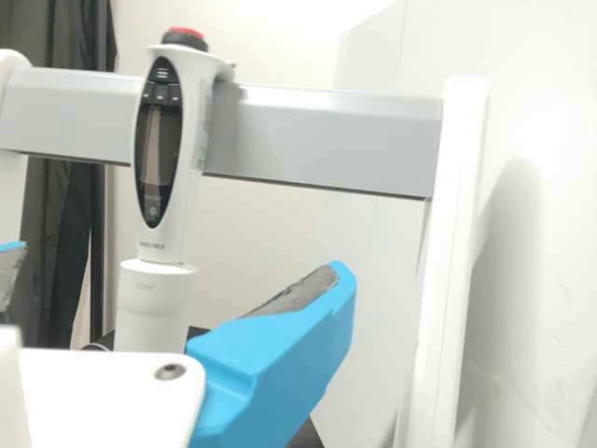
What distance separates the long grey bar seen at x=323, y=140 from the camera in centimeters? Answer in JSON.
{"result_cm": 21.0}

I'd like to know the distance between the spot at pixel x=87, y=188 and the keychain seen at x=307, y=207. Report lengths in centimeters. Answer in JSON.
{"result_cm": null}

